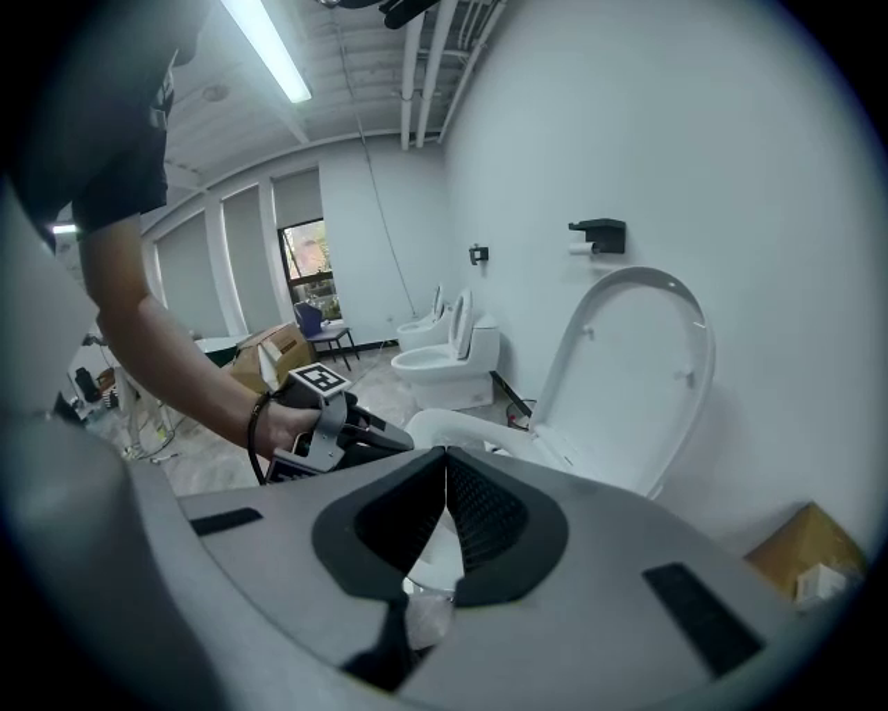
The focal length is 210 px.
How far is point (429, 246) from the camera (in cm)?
252.3
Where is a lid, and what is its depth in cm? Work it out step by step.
Position in the image: (461, 327)
Opposite edges: (457, 358), (465, 290)
Apparent size = √((465 - 457)² + (358 - 290)²) = 68 px
True size ≈ 45.1 cm
Depth = focal length · true size / apparent size = 210 · 45.1 / 68 = 139.3 cm
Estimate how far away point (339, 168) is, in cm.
198.7
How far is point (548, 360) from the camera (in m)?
1.05
